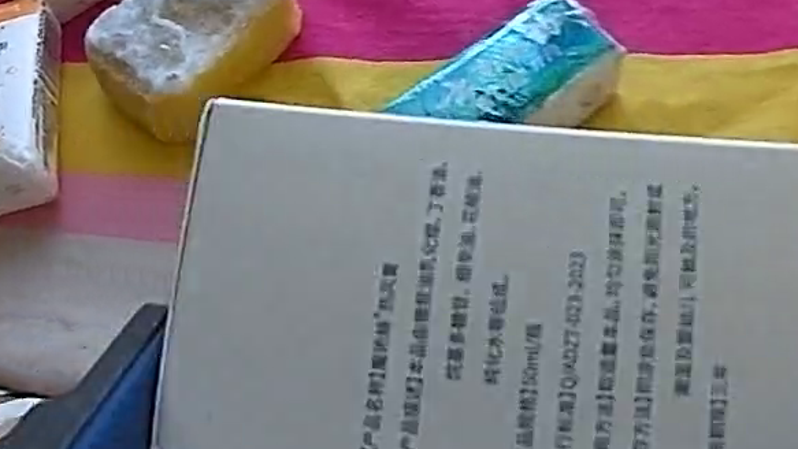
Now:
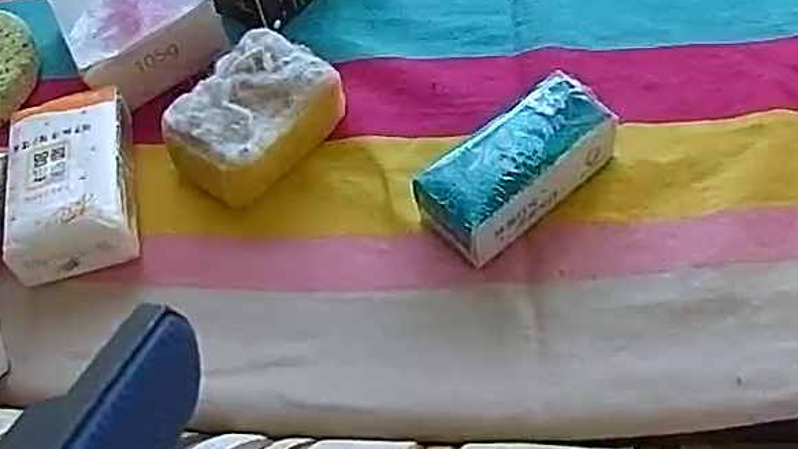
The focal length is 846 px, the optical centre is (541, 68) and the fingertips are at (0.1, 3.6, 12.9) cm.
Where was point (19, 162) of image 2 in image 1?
out of view
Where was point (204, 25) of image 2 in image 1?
out of view
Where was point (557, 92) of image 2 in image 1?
[551, 14]
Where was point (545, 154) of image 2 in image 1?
[531, 92]
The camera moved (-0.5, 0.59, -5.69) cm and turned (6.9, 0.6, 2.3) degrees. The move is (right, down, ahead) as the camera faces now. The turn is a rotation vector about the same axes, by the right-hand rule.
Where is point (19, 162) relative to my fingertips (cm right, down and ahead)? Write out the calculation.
In image 1: out of view, so can't triangulate
Estimated depth: about 28.2 cm
Right of the camera: about -20.3 cm
Down from the camera: about 3.6 cm
Offset = (right, down, depth) - fingertips = (-20.3, 3.6, 28.2) - (0.1, 3.6, 12.9) = (-20.4, 0.0, 15.3) cm
Would closing now pinch that exact spot? no
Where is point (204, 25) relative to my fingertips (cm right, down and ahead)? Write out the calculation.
In image 1: out of view, so can't triangulate
Estimated depth: about 34.0 cm
Right of the camera: about -14.3 cm
Down from the camera: about -1.8 cm
Offset = (right, down, depth) - fingertips = (-14.3, -1.8, 34.0) - (0.1, 3.6, 12.9) = (-14.4, -5.4, 21.1) cm
Would closing now pinch that exact spot? no
